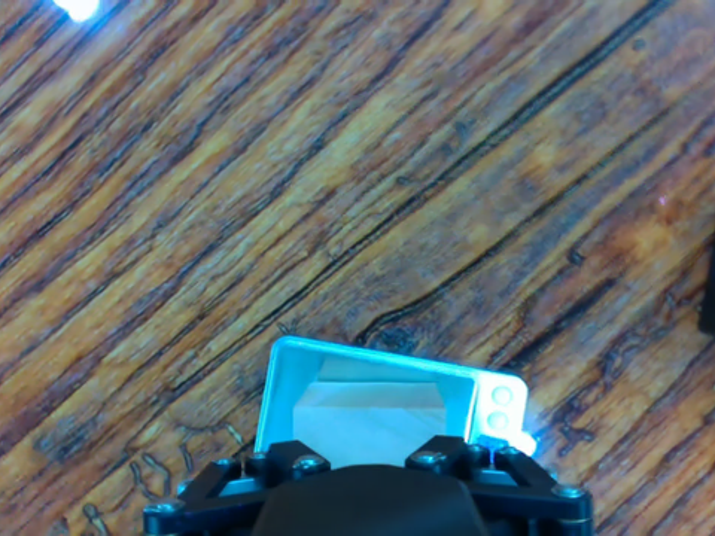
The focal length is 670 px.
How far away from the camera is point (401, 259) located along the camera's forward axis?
331mm

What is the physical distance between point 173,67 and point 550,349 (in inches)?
9.08

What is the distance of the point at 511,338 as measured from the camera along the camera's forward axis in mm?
328

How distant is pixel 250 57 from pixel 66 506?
0.24 meters

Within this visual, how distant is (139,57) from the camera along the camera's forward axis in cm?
33.5

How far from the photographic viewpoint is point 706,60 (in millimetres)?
318

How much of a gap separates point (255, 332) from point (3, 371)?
0.427ft

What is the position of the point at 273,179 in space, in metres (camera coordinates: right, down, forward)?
(-0.042, -0.044, 0.334)

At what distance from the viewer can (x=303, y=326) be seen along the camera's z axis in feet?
1.10

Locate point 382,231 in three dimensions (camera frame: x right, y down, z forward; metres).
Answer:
(0.012, -0.018, 0.331)

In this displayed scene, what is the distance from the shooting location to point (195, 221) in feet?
1.11

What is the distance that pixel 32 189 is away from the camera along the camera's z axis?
13.42 inches

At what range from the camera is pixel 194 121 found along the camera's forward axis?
1.099 feet

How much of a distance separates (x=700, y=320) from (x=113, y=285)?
0.943 feet

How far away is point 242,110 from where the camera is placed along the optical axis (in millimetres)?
333

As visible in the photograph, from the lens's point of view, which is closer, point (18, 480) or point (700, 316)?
point (700, 316)

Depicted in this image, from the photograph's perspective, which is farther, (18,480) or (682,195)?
(18,480)

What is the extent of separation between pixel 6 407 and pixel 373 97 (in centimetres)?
24.2

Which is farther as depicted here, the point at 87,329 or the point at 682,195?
the point at 87,329

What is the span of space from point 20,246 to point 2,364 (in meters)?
0.06

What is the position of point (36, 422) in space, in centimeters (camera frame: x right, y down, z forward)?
(-16.3, 7.8, 34.6)
